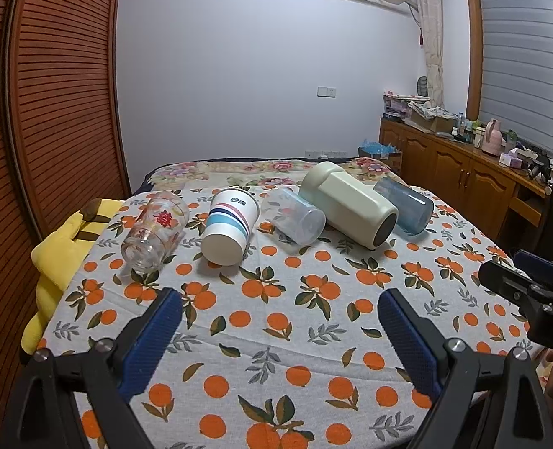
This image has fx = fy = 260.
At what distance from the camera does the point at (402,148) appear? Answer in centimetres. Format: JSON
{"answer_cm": 193.7}
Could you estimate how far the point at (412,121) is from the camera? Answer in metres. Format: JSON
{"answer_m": 1.766}
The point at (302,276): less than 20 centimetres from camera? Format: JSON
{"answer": false}
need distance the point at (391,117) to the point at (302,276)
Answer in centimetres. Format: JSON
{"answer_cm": 230.6}
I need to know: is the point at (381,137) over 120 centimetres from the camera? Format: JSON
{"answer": true}
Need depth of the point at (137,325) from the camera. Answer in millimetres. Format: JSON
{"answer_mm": 83}
